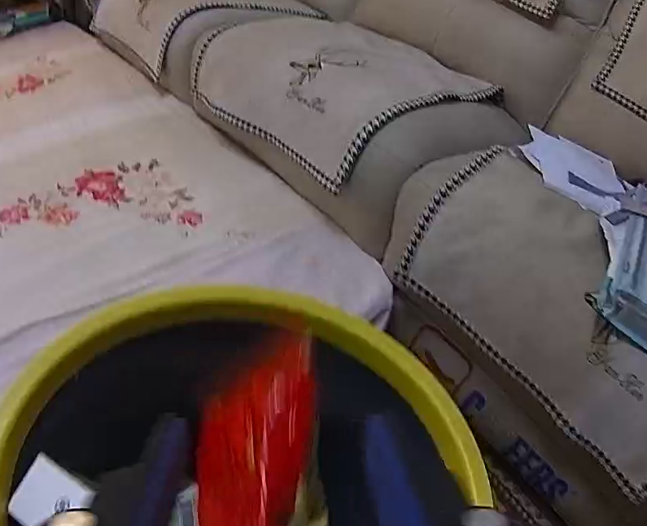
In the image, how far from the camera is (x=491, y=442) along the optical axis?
2.958 ft

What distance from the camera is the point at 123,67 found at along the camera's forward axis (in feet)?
5.00

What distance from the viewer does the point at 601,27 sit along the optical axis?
1050 mm

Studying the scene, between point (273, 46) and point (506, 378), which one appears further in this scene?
point (273, 46)

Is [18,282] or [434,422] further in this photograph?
[18,282]

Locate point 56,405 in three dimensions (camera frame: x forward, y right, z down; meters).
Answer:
(0.206, -0.126, 0.067)

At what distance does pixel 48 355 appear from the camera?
206mm

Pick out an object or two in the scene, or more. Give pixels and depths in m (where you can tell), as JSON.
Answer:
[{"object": "red snack wrapper", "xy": [260, 487]}, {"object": "white carton", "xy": [52, 491], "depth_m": 0.166}]

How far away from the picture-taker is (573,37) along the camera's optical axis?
1.08m

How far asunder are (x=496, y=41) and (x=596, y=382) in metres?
0.92

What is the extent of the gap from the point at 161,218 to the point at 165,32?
0.64m

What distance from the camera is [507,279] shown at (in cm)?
75.6

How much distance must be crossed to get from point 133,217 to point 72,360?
827mm

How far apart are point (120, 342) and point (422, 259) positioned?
678mm

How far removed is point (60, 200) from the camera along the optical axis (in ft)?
3.23

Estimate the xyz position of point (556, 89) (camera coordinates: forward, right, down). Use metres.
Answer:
(1.134, 0.602, -0.450)

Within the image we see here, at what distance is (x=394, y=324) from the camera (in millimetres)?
1010
